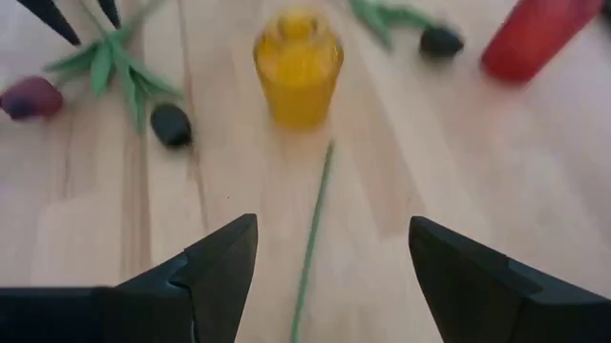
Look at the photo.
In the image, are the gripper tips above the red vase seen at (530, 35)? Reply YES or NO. NO.
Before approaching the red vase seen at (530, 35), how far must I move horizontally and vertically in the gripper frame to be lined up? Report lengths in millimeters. The sideways and vertical offset from the gripper's axis to the red vase seen at (530, 35) is 192 mm right and 75 mm up.
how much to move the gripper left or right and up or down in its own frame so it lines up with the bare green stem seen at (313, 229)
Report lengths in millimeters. Move the gripper 6 mm left and 81 mm down.
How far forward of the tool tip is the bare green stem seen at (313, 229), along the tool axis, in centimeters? Around 13.4 cm to go.
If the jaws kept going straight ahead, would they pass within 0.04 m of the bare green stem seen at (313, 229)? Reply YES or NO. NO
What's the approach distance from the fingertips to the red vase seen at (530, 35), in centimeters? That'd be 21.0 cm.
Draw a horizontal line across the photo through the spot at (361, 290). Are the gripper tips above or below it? The gripper tips appear above the spot at (361, 290) in the photo.
